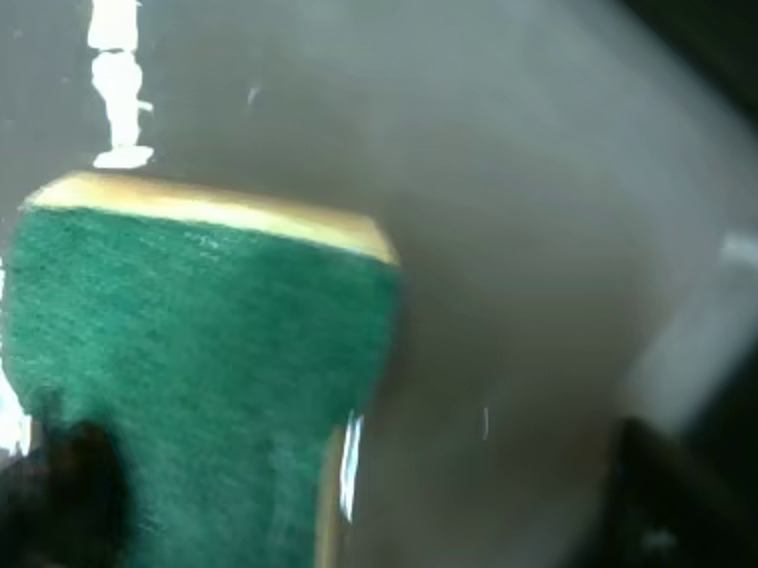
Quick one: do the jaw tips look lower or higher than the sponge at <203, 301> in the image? Lower
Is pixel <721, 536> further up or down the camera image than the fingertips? Down
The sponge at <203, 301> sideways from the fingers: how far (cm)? Left: 2 centimetres
